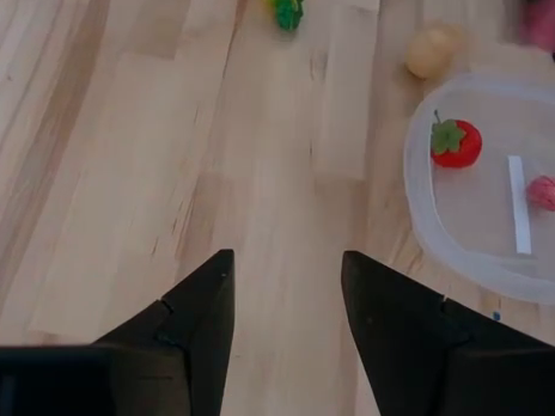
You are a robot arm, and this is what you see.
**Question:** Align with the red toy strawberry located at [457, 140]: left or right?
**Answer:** Right

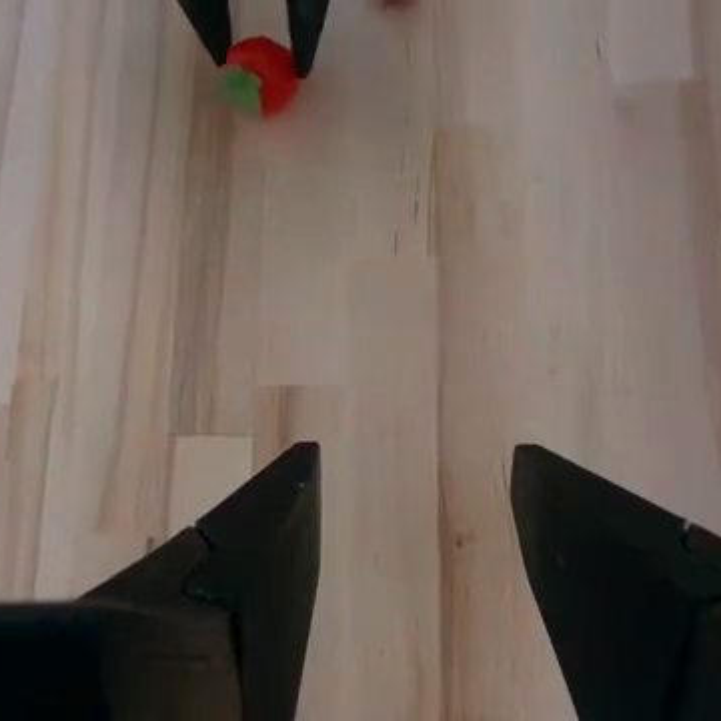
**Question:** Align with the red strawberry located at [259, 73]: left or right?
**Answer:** Left

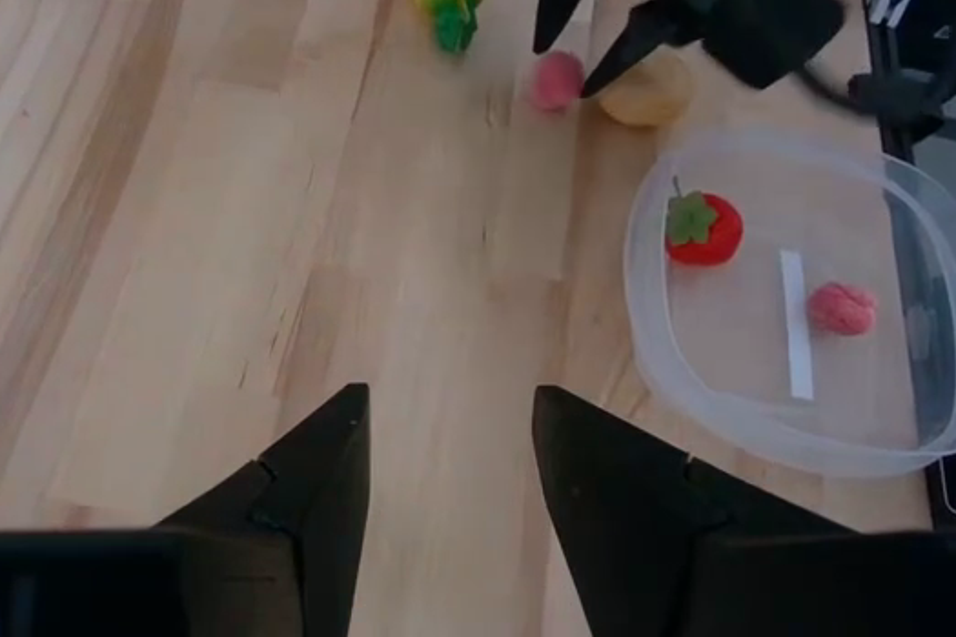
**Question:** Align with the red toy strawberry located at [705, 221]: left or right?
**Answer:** Right

